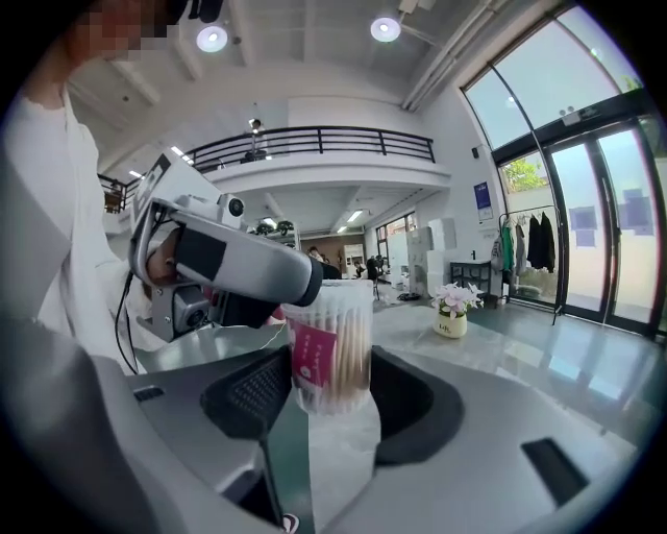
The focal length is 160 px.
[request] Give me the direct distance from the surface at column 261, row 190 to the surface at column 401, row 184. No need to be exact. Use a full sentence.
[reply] The surface at column 401, row 184 lies at a distance from the surface at column 261, row 190 of about 8 feet.
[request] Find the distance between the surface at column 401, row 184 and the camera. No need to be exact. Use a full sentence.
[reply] Judging by eye, the surface at column 401, row 184 is 9 feet from the camera.
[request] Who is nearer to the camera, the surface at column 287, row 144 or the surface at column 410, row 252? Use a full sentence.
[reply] Between the surface at column 287, row 144 and the surface at column 410, row 252, the lens is nearest to the surface at column 287, row 144.
